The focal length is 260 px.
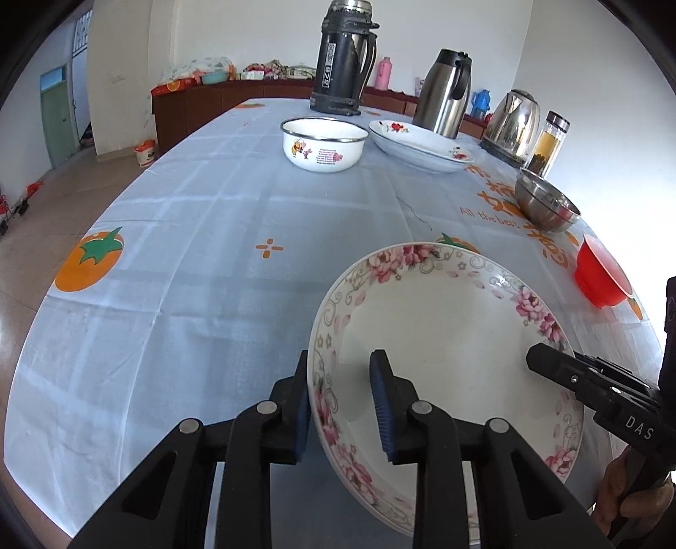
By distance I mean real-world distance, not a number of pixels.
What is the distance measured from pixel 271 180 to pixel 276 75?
2.339 metres

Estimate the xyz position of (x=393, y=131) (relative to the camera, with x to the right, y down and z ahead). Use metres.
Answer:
(0.090, -0.274, 0.382)

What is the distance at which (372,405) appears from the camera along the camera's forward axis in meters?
0.116

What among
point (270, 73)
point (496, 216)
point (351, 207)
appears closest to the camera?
point (351, 207)

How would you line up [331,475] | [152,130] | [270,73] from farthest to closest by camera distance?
[152,130] → [270,73] → [331,475]

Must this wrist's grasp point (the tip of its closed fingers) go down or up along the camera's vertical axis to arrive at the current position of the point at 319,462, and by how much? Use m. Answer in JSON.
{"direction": "down", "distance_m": 0.042}

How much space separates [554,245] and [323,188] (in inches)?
13.17

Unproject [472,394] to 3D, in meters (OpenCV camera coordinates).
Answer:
(0.076, 0.060, 0.129)

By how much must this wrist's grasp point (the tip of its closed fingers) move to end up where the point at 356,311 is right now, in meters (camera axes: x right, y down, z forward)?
(0.009, -0.024, 0.010)

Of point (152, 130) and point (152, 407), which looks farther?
point (152, 130)

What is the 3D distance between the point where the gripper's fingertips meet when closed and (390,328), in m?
0.035

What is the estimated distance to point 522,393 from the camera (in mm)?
126

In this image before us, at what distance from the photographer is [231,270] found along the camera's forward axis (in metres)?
0.163

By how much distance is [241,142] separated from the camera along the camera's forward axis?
0.321 m

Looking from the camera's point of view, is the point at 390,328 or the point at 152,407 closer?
the point at 152,407

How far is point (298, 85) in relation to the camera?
63.67 inches

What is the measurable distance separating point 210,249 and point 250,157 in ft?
0.583

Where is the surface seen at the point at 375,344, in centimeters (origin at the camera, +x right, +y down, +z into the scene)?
(1.9, 2.9, 13.7)

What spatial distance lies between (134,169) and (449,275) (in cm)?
309.3

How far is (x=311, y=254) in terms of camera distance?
182 millimetres

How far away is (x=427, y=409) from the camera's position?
0.245 feet

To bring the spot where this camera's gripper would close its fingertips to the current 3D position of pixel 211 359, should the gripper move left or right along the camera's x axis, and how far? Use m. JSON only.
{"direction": "left", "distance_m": 0.068}

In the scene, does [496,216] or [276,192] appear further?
[496,216]

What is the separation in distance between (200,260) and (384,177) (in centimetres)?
22.7

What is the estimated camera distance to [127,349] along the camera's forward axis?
112 millimetres

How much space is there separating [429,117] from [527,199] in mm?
395

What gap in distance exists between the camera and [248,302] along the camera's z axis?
0.486 ft
